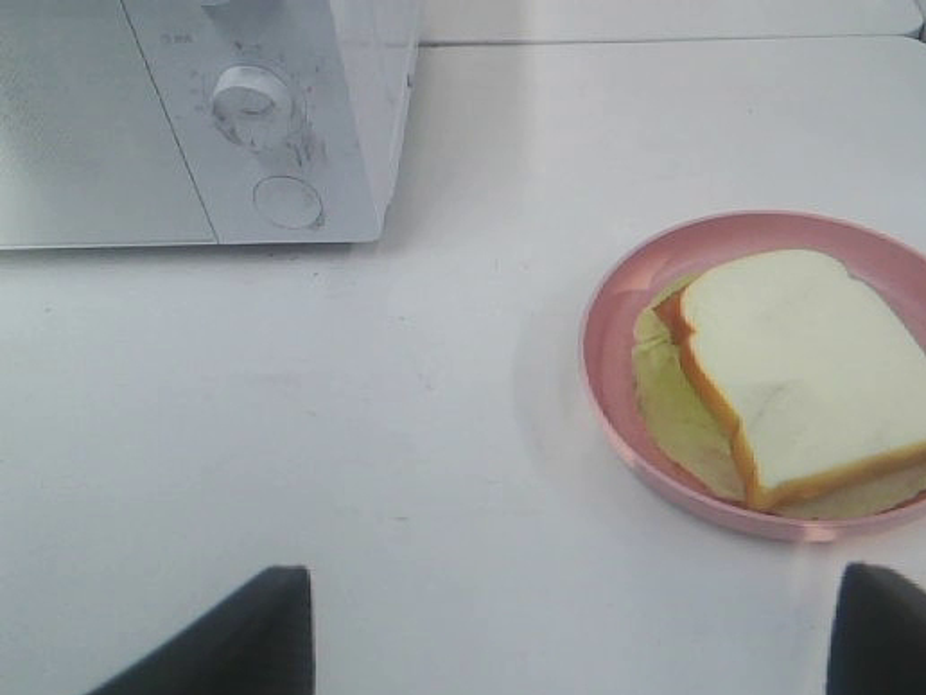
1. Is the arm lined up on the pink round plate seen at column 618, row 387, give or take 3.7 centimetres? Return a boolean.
False
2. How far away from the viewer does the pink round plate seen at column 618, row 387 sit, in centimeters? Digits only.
45.2
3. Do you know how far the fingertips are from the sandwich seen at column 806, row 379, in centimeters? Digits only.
30.4
